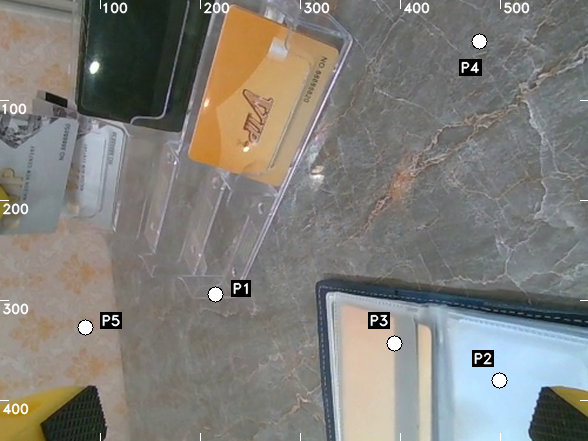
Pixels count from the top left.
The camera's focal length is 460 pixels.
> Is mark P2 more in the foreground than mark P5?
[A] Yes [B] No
[A] Yes
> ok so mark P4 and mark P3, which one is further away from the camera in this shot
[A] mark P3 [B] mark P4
[A] mark P3
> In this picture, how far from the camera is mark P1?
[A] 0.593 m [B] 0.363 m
[B] 0.363 m
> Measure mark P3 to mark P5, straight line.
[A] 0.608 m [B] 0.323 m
[A] 0.608 m
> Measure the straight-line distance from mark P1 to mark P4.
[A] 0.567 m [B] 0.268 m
[B] 0.268 m
